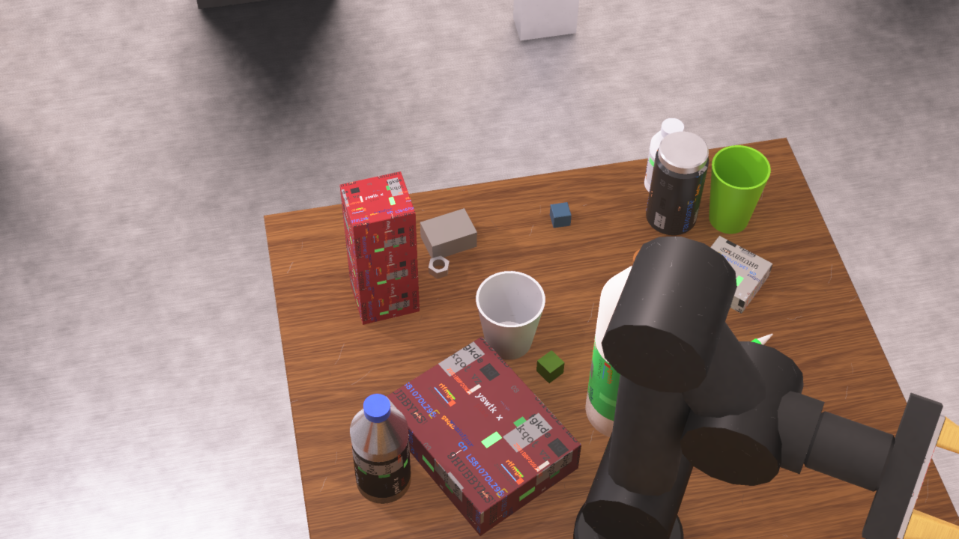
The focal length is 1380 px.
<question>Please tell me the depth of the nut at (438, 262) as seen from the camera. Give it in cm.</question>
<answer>Approximately 187cm</answer>
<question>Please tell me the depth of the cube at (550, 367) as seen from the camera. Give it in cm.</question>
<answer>Approximately 175cm</answer>
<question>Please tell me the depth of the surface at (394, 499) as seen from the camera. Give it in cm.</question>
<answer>Approximately 165cm</answer>
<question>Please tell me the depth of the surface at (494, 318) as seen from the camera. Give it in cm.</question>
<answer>Approximately 180cm</answer>
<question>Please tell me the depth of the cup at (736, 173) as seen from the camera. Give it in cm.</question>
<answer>Approximately 189cm</answer>
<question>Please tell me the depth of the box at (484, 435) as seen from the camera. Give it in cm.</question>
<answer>Approximately 165cm</answer>
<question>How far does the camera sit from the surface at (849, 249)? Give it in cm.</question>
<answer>Approximately 300cm</answer>
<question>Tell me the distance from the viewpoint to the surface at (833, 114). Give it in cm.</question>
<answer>Approximately 324cm</answer>
